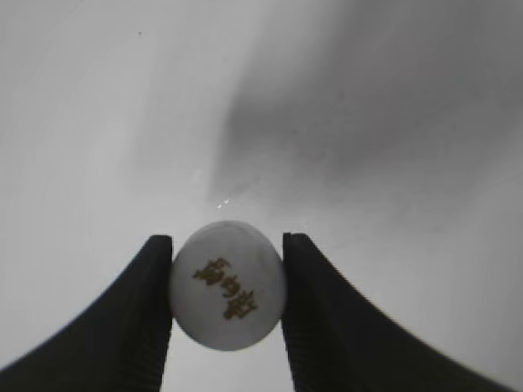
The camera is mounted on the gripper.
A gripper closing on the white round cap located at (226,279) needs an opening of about 2.7 cm.
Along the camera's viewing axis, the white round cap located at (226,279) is 9.8 cm out.
